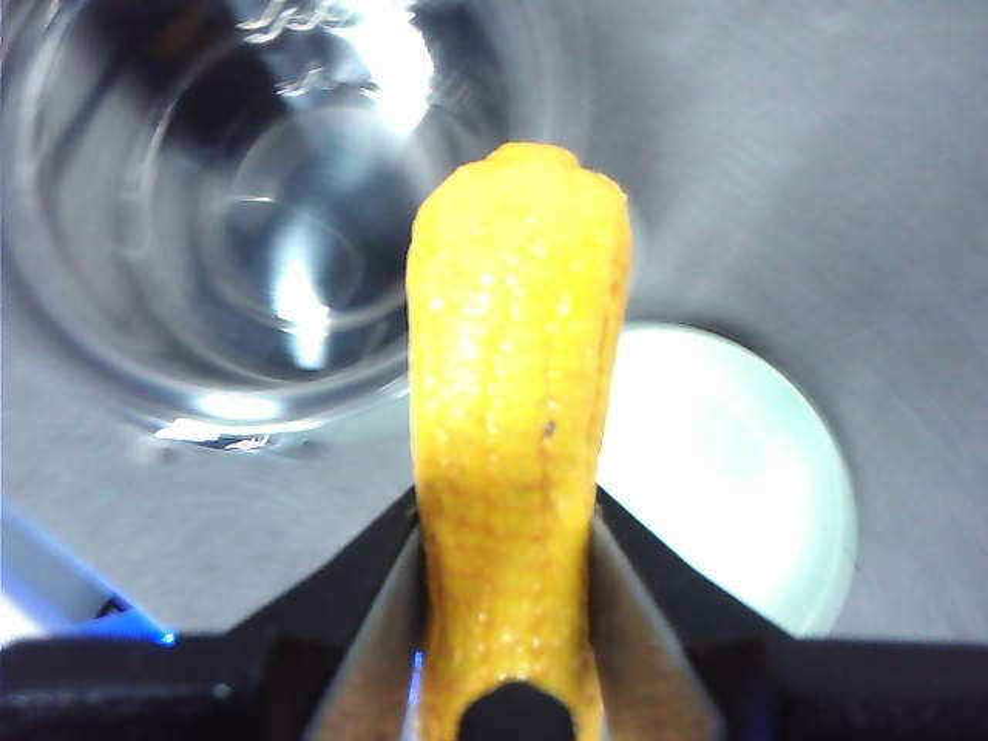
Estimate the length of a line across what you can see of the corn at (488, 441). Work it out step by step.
Real size ≈ 3.0 cm
Opposite edges: (411, 441), (601, 441)
Apparent size = 601 − 411 = 190 px
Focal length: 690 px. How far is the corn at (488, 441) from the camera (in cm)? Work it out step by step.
Distance from the camera = focal length × real size / apparent size = 690 × 3.0 / 190 = 10.9 cm
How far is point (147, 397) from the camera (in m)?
0.263
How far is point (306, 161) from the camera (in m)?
0.362
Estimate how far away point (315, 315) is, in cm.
37.0
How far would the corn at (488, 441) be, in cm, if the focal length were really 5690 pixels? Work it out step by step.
Distance from the camera = focal length × real size / apparent size = 5690 × 3.0 / 190 = 89.8 cm
